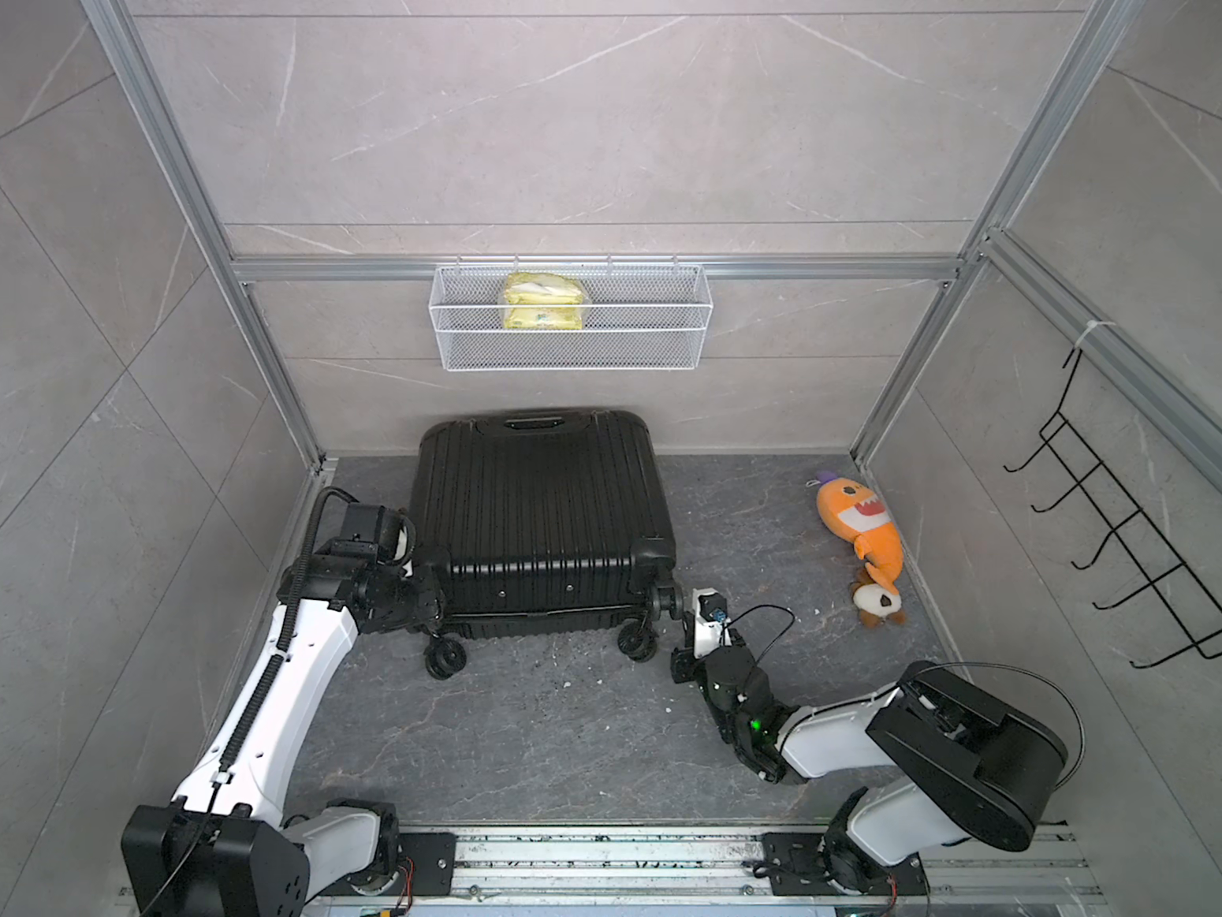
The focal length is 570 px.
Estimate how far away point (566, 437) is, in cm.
115.4
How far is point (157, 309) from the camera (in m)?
0.804
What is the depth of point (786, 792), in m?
0.815
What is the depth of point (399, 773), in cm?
82.9
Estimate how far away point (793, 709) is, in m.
0.689
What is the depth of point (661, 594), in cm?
79.6
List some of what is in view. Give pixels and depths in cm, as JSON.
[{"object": "yellow packet in basket", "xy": [533, 300], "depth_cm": 89.5}, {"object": "white wire mesh basket", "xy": [515, 316], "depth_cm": 88.2}, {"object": "orange shark plush toy", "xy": [853, 512], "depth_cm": 103.1}]
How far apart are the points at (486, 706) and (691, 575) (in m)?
0.425
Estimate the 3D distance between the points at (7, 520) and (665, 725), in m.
0.839
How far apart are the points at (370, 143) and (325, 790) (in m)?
0.916
